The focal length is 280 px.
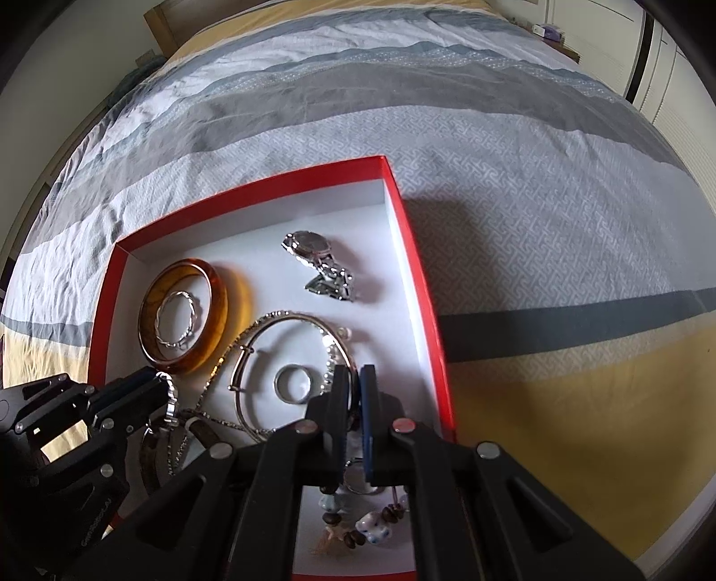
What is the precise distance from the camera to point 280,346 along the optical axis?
13.9cm

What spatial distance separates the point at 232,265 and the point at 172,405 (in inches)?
3.65

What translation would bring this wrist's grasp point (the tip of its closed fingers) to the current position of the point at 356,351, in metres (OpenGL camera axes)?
(0.000, 0.012, -0.003)

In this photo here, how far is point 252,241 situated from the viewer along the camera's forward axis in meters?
0.164

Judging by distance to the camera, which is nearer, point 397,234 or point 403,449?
point 403,449

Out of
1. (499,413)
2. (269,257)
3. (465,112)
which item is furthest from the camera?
(465,112)

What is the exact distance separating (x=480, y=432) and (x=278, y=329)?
4.49 inches

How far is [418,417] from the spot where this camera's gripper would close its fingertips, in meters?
0.035

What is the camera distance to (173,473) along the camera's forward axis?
11.7 cm

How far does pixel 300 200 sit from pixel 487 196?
115 mm

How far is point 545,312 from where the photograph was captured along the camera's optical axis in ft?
0.393

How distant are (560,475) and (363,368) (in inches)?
4.77

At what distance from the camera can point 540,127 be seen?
6.71 inches

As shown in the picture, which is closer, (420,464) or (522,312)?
(420,464)

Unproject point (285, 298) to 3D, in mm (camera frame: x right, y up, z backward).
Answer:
(-38, 1, -148)

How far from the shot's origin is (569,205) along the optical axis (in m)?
0.138

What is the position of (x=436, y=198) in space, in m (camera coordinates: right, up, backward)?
(0.049, 0.062, -0.153)

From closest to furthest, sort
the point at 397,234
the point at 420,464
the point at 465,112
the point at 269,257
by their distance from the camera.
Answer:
the point at 420,464 < the point at 397,234 < the point at 269,257 < the point at 465,112

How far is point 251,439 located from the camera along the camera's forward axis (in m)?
0.123

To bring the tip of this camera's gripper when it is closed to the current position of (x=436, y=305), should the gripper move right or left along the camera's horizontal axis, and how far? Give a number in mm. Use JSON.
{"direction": "right", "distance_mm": 39}

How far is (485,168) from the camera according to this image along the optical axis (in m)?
0.156

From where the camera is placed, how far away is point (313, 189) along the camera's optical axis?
14.6cm

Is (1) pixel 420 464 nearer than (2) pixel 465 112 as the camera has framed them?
Yes

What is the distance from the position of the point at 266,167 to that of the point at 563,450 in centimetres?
26.9

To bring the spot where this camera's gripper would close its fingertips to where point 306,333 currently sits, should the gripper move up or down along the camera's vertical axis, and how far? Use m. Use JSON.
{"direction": "up", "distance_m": 0.020}

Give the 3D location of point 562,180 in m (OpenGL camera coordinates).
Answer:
(0.154, 0.090, -0.146)

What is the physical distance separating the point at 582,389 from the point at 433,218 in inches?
5.07
